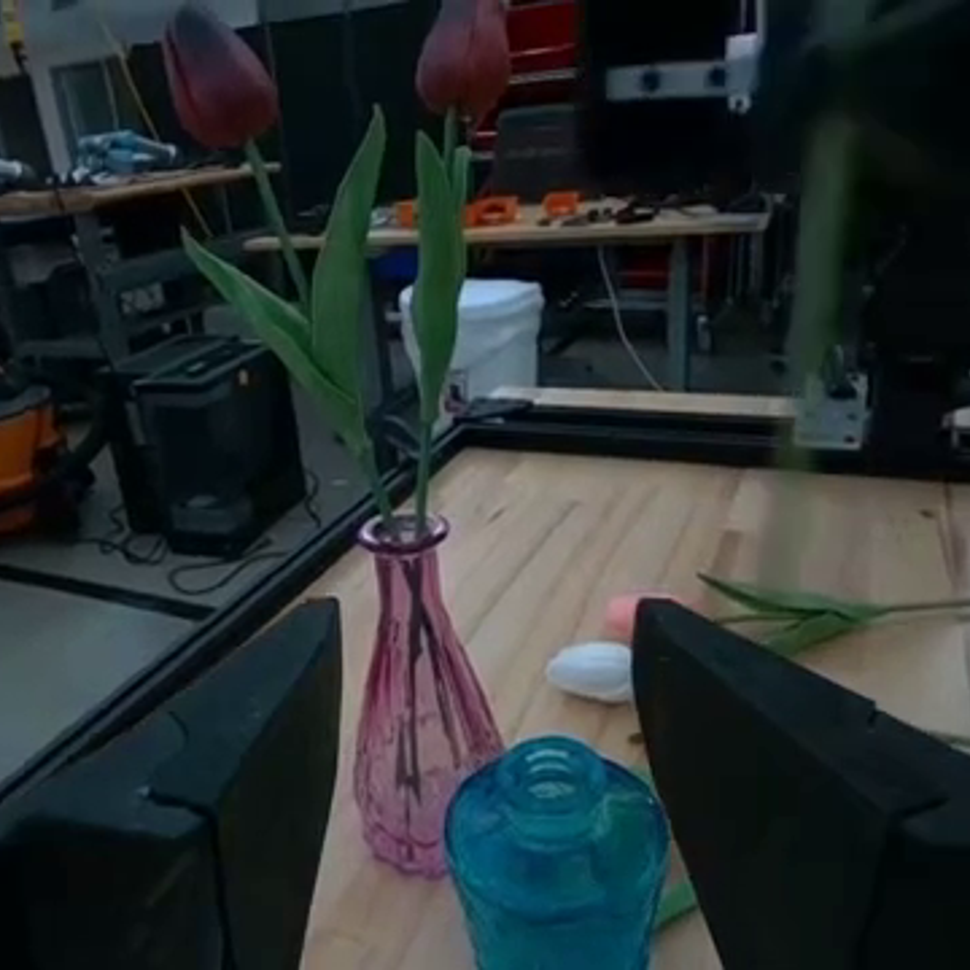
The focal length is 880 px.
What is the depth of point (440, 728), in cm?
34.7
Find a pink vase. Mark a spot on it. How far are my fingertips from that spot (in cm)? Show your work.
Where the fingertips would meet: pixel (499, 647), depth ≈ 11.0 cm
Pink vase: pixel (427, 726), depth ≈ 34.5 cm
Ahead = object depth − fingertip depth = 34.5 − 11.0 = 23.5 cm
Right of the fingertips ≈ -0.7 cm
Down from the fingertips ≈ 7.2 cm
Distance = √(ahead² + right² + down²) = √(23.5² + (-0.7)² + 7.2²) = 24.6 cm
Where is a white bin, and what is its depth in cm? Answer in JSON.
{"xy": [499, 300], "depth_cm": 254.9}
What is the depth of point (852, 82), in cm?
19.3
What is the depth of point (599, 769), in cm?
27.2
